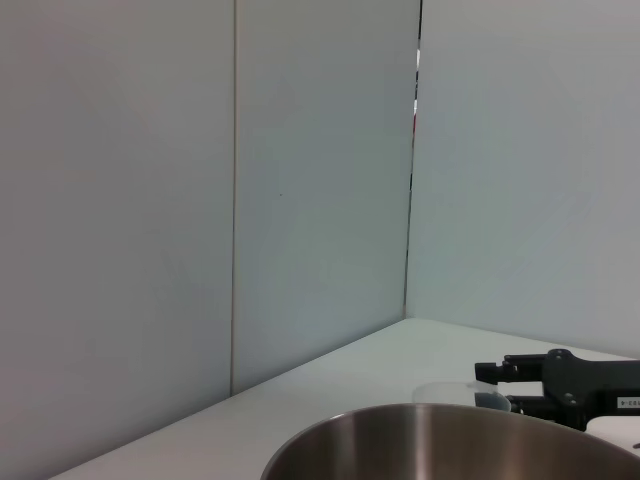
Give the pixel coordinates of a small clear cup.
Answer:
(445, 393)

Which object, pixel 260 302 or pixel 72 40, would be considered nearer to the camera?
pixel 72 40

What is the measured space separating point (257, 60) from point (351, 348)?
0.384m

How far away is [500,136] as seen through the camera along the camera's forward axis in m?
0.860

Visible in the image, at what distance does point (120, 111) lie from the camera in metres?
0.499

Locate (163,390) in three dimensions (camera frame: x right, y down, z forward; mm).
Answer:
(-139, 137, 567)

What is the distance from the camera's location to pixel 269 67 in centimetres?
64.1

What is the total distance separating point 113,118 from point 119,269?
4.90 inches

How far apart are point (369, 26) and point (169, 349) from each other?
486 millimetres

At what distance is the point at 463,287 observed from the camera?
2.993 ft

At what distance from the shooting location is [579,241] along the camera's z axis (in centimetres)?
82.2

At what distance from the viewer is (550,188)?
0.833m

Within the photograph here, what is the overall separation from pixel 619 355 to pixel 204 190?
590 millimetres

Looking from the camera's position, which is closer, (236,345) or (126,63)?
(126,63)

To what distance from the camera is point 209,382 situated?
2.021 feet

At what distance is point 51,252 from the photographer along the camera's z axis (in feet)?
1.520

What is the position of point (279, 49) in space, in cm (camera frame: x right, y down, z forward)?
(-3.6, -20.6, 65.0)
